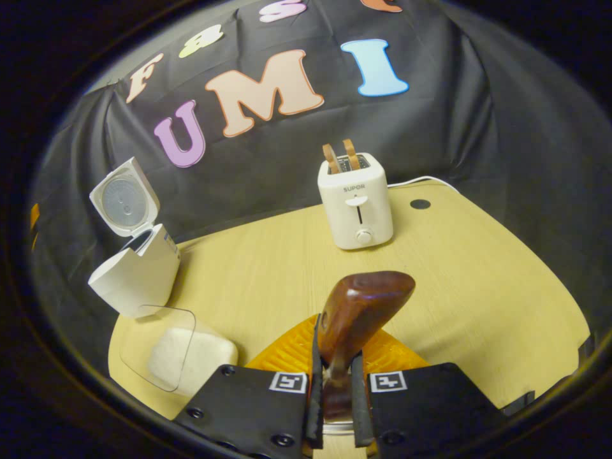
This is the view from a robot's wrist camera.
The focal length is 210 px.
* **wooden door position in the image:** wooden door not visible
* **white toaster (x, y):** 356,204
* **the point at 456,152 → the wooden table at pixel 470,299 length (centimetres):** 60
